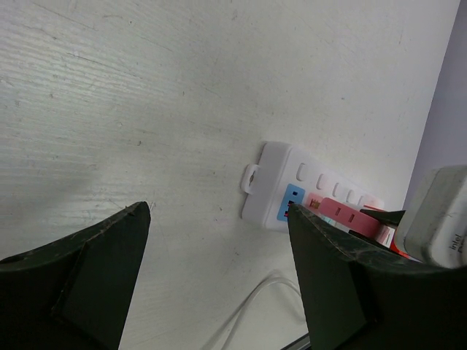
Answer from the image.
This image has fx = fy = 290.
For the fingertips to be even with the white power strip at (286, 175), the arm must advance 7.8 cm.
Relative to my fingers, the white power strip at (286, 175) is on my right.
